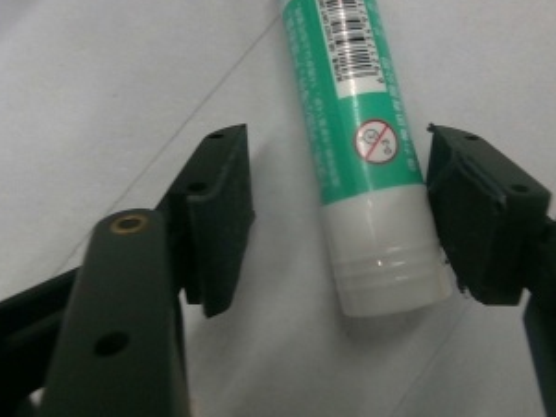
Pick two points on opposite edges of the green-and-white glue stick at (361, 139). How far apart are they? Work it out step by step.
True size ≈ 2.2 cm
Opposite edges: (313, 151), (406, 128)
Apparent size = √((406 - 313)² + (151 - 128)²) = 96 px
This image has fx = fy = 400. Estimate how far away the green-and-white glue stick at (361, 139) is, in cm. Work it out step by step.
Distance = focal length · true size / apparent size = 400 · 2.2 / 96 = 9.2 cm
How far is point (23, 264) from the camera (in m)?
0.106
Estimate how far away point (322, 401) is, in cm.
10.3
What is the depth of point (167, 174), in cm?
11.1
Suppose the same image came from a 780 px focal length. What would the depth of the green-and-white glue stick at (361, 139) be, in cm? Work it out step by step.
Distance = focal length · true size / apparent size = 780 · 2.2 / 96 = 17.9 cm
